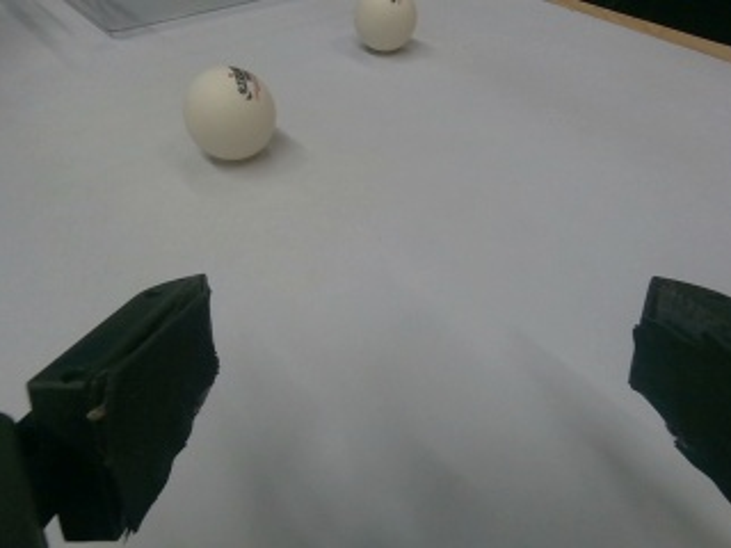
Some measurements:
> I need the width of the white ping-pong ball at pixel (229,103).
Approximately 38 mm.
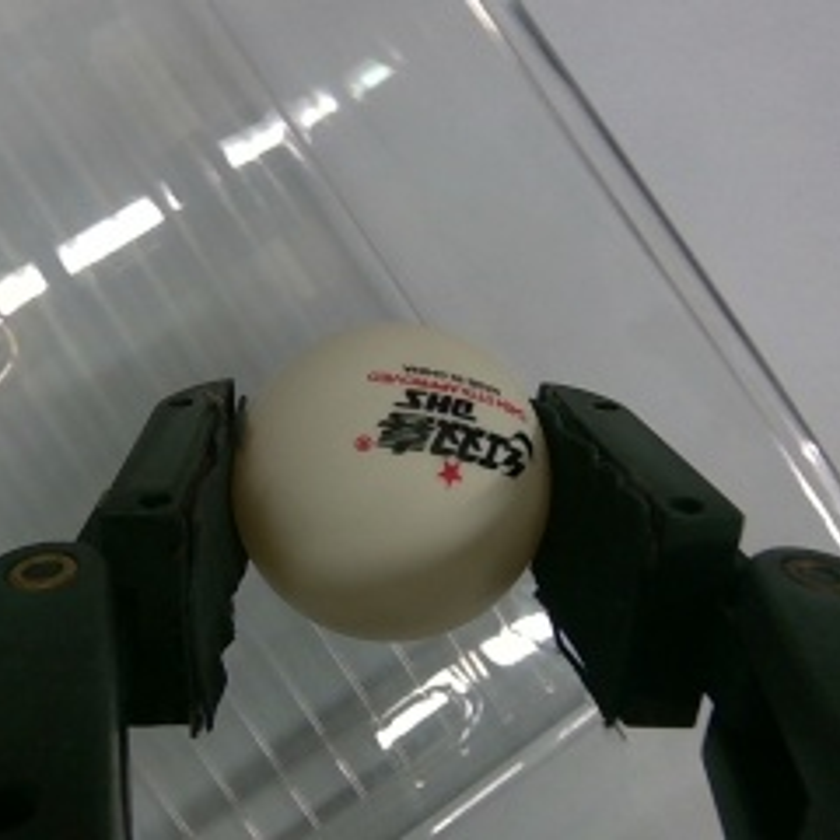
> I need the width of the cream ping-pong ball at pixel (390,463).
Approximately 38 mm.
